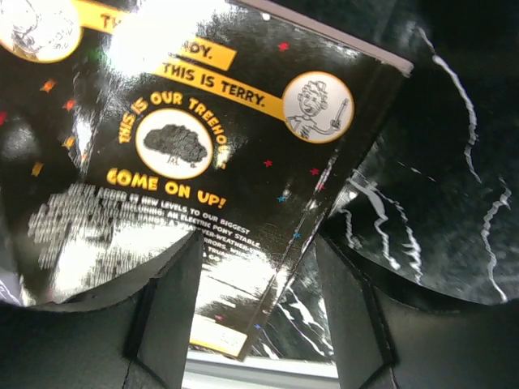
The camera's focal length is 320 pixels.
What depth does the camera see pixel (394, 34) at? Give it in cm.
10.1 cm

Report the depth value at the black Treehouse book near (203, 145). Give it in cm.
12.0 cm

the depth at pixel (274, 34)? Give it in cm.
10.1 cm

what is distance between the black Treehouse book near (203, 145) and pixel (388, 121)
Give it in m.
0.069 m

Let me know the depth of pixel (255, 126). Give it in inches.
4.5 in

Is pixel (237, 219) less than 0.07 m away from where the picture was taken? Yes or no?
No

